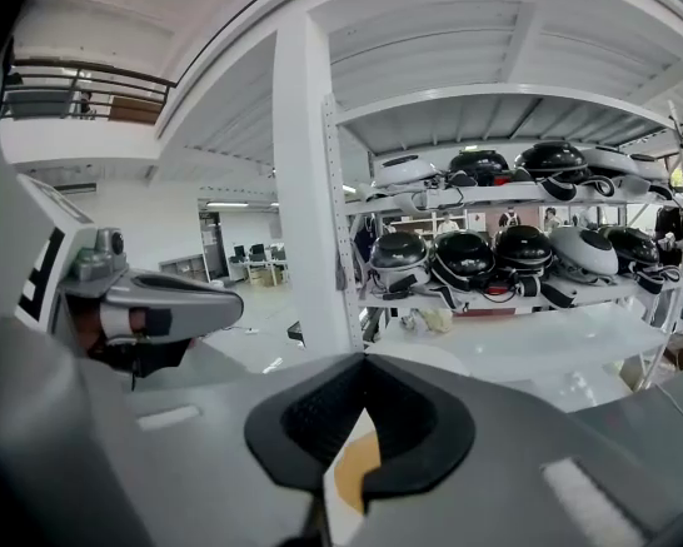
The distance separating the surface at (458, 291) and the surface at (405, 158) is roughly 609 mm.
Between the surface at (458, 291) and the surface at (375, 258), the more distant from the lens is the surface at (375, 258).
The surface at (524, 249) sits 580 mm from the camera.
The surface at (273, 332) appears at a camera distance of 2795 mm.
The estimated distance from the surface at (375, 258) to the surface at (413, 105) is 688 mm.
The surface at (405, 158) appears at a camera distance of 702 mm.
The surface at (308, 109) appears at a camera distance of 632 mm.
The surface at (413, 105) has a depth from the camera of 568 mm.
